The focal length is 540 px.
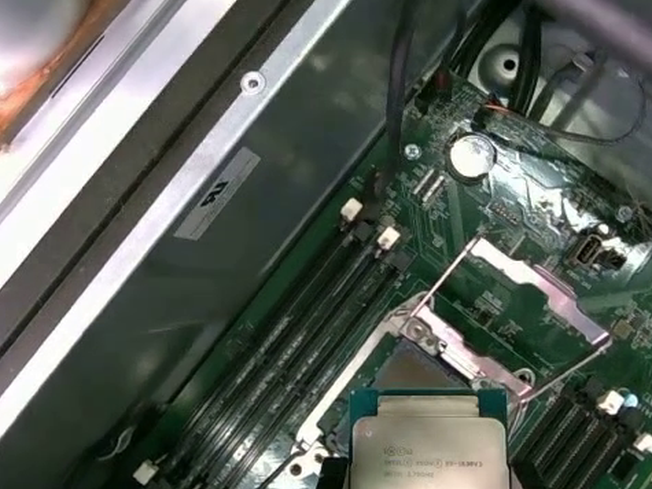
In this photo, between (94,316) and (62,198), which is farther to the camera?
(62,198)

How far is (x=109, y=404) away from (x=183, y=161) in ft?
0.422

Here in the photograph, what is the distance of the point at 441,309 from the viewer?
0.246 meters

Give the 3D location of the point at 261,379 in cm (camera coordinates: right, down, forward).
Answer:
(-2.9, 6.1, 25.2)

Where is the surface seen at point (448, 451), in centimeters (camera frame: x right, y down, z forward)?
(3.0, 5.1, 13.3)

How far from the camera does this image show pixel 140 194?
0.359 feet

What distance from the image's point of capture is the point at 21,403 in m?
0.110

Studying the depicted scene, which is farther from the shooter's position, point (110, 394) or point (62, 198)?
point (62, 198)

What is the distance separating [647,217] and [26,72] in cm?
31.8

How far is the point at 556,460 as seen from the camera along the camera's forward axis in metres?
0.228

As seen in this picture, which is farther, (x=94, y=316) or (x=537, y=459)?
(x=537, y=459)

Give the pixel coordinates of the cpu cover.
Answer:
(559, 300)

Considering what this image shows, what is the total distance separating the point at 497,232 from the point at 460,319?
4.3 cm

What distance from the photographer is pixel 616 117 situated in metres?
0.257

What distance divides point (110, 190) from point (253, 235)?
96 millimetres

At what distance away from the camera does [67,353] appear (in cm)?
10.9

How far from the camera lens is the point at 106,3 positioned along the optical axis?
0.295 metres

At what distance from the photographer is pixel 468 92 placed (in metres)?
0.254
